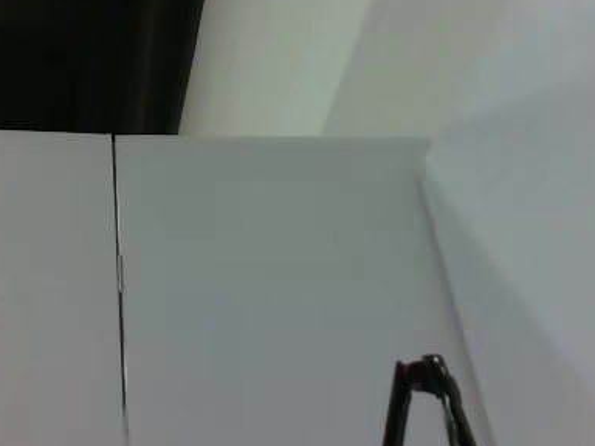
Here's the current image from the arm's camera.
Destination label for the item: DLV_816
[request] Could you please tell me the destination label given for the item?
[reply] DLV_816
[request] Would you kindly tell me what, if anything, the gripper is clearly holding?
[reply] Nothing that can be clearly seen
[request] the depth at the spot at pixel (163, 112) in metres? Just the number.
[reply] 2.79
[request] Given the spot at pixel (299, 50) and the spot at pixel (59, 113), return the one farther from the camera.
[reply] spot at pixel (59, 113)
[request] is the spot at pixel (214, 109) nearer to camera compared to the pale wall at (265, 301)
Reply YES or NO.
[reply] NO.
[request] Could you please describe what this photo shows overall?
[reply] Large, plain pale grey-white panels fill most of the view, with a thin dark vertical gap between two of them on the left. Pale surfaces rise above and to the right, and the upper left corner is very dark. A dark, two-pronged shape pokes up from the bottom edge, right of centre.
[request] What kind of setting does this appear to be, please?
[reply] Indoors, facing plain pale panels
